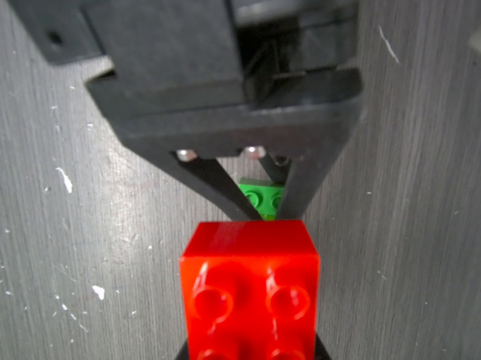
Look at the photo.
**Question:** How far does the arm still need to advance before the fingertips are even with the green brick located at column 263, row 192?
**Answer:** 2.4 inches

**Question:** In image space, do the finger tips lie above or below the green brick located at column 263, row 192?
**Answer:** below

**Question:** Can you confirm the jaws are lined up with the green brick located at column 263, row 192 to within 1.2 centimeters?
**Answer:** no

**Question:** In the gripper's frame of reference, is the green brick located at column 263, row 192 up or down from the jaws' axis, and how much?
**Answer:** 1.0 inches up

